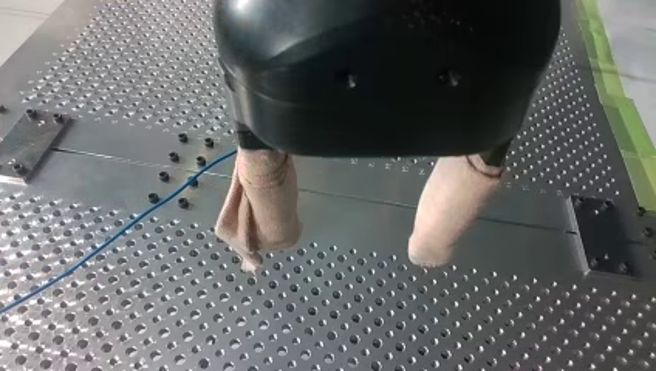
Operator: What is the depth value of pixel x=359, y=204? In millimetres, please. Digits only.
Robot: 504
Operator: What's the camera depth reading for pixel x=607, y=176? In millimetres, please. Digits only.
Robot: 568
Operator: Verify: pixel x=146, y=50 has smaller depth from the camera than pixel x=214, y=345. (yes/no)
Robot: No.
